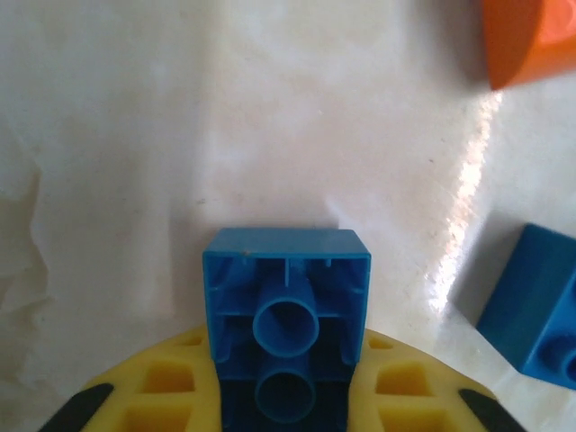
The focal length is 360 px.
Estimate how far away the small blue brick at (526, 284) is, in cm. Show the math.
Real size ≈ 3.5 cm
Opposite edges: (526, 227), (526, 373)
Size in the image = 373 − 227 = 146 px
Depth = focal length × real size / size in the image = 360 × 3.5 / 146 = 8.6 cm
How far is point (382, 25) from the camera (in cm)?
7.9
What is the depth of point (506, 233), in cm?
8.9
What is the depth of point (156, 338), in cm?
9.8
